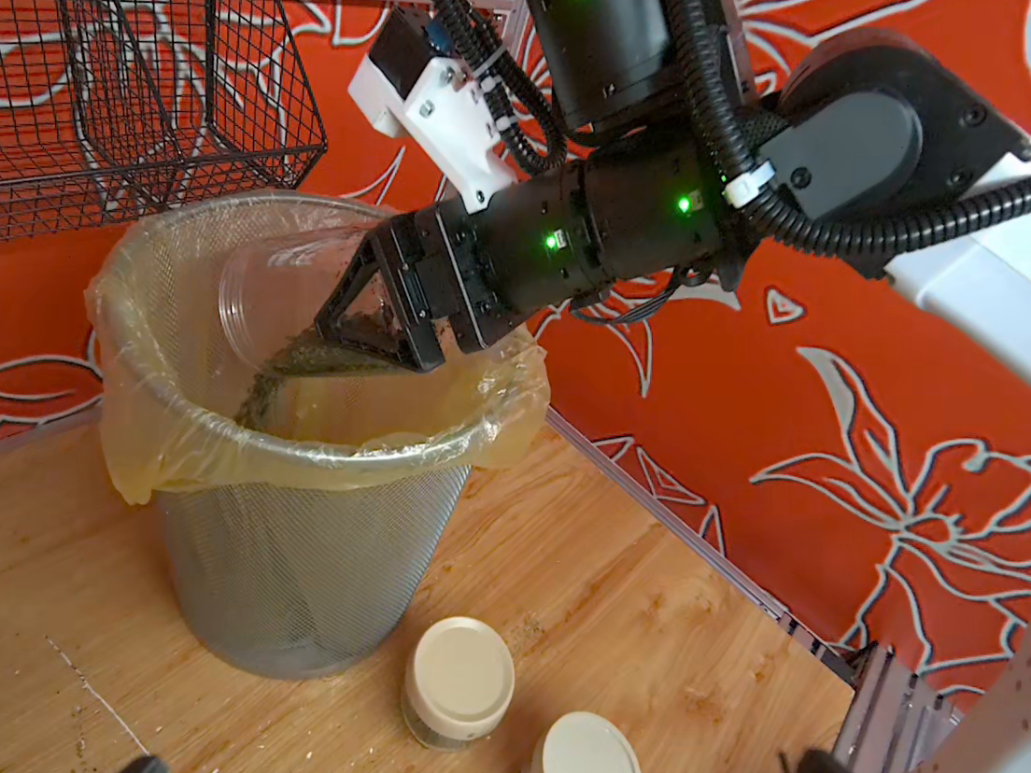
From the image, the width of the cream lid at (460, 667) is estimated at 8.1 cm.
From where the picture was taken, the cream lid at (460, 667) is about 47.8 cm away.
